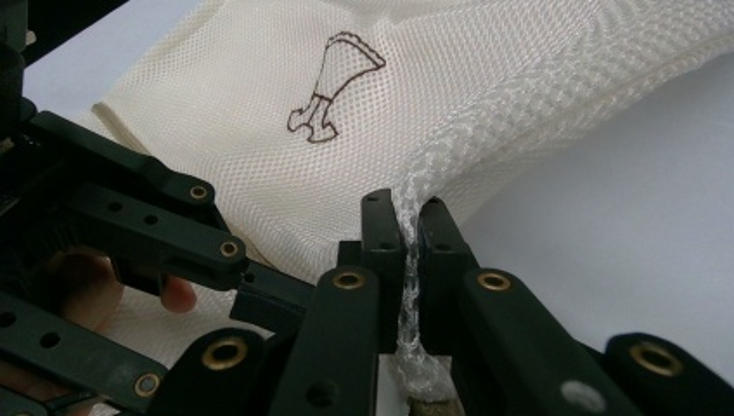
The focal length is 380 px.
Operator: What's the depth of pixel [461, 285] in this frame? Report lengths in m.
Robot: 0.073 m
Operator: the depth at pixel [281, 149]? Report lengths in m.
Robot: 0.228 m
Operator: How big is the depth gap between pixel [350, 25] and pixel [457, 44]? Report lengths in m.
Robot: 0.045 m
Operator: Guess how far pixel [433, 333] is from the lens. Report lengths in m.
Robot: 0.084 m
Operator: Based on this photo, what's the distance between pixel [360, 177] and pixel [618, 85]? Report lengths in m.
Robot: 0.124 m
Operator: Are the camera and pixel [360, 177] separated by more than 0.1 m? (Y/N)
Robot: Y
